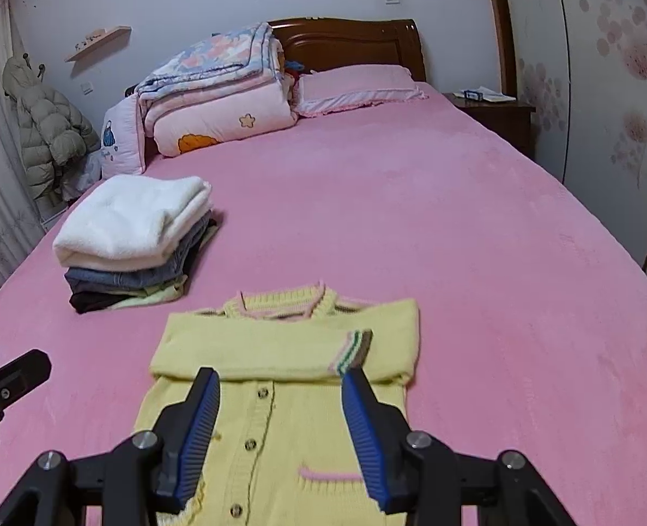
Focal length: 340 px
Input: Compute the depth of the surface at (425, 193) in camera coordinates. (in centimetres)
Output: Looks like 68.3 centimetres.
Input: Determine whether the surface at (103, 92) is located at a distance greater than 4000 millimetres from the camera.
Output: No
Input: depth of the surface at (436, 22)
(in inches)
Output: I'd estimate 58.9 inches.
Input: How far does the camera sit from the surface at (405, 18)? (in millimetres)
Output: 1509 millimetres or so.
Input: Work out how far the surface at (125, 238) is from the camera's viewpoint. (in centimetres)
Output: Close to 50.4 centimetres.
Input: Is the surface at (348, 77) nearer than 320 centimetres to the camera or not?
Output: Yes
